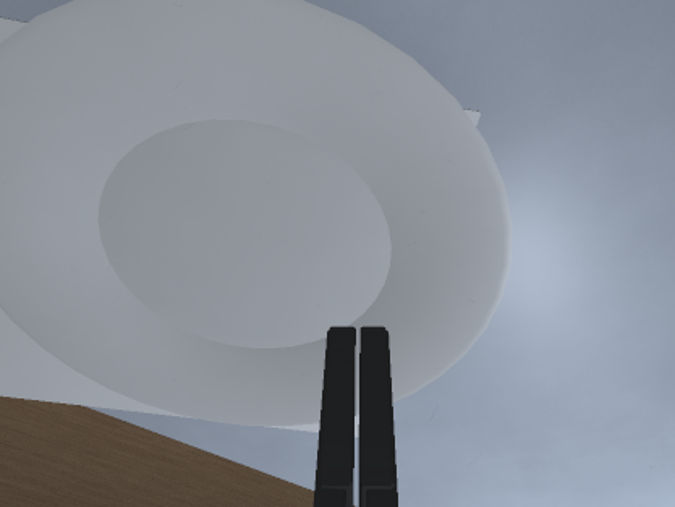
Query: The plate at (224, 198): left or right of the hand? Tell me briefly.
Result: I'm going with left.
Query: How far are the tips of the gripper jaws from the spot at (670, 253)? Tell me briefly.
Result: Something like 15.5 centimeters.
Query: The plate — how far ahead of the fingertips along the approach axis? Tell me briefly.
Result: 7.7 centimeters more.
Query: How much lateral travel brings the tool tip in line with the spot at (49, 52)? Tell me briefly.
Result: 8.6 centimeters left, more or less.
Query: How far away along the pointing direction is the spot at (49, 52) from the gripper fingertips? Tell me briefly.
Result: It's 6.4 centimeters.
